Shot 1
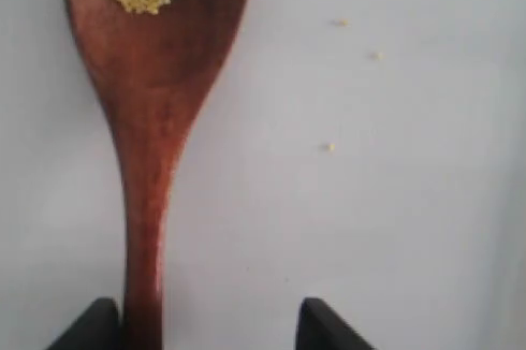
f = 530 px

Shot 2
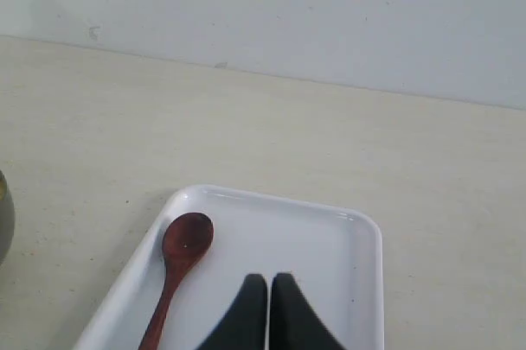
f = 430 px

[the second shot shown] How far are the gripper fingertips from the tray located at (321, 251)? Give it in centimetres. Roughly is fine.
around 26 cm
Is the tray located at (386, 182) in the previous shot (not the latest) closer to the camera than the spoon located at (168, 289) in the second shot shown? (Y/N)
Y
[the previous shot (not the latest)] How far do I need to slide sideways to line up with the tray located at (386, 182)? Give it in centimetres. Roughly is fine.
right 5 cm
